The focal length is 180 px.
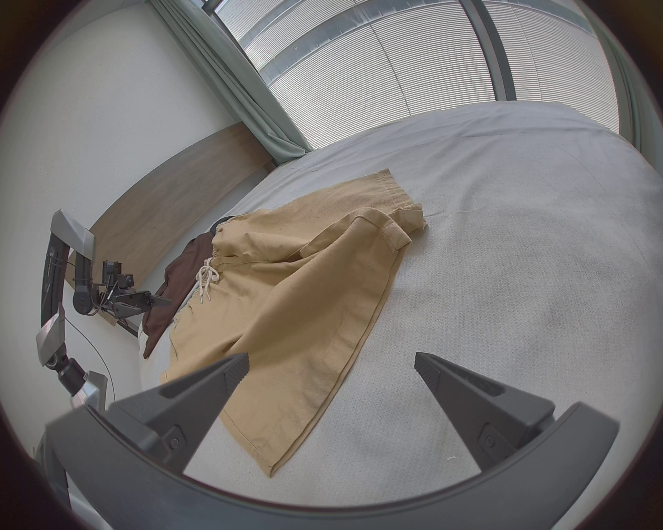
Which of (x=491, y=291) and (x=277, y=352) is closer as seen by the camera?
(x=491, y=291)

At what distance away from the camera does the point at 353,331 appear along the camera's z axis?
0.14 m

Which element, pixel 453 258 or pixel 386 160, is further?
pixel 386 160

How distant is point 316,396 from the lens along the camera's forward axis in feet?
0.38

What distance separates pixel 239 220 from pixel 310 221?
278 millimetres

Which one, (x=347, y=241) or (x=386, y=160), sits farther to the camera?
(x=386, y=160)

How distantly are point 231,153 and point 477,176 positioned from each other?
1362mm

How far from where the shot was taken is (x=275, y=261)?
0.23m

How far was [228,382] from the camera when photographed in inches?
2.65

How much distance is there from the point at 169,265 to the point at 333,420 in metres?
0.66

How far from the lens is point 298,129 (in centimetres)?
104.4

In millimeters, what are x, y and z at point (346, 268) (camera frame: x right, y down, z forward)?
(13, 2, 145)

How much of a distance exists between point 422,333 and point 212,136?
4.772ft

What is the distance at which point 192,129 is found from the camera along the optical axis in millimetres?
797

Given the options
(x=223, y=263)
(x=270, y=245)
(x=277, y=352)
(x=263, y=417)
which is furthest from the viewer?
(x=223, y=263)

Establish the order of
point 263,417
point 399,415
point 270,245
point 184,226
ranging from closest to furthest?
point 399,415
point 263,417
point 270,245
point 184,226

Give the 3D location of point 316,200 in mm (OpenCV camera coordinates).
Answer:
(-25, -120, 321)

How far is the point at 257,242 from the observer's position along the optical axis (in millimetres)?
250

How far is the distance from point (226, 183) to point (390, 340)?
50.01 inches

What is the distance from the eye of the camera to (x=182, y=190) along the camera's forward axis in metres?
0.78

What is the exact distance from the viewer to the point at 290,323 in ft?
0.52

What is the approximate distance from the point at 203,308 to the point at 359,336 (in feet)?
1.02

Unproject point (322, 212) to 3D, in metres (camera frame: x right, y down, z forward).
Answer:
(-0.014, -0.088, 0.291)
